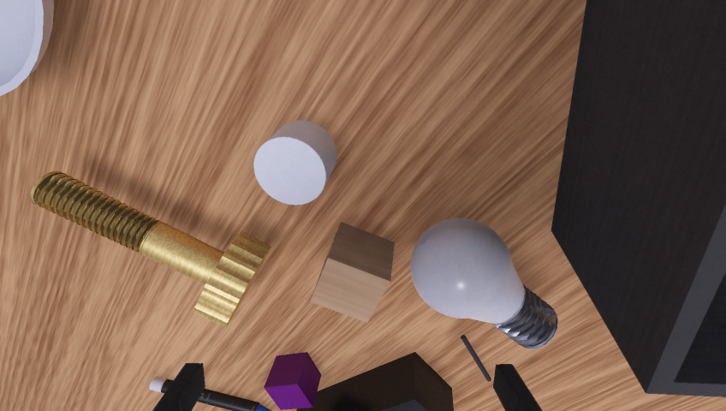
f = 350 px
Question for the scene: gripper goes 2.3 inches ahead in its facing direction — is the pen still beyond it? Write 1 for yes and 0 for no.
1

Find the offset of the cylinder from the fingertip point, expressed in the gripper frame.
0.9 inches left, then 2.7 inches up, then 1.8 inches forward

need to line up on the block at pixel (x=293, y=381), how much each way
1.6 inches left, then 3.2 inches down

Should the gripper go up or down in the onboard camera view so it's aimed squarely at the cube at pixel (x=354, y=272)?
up

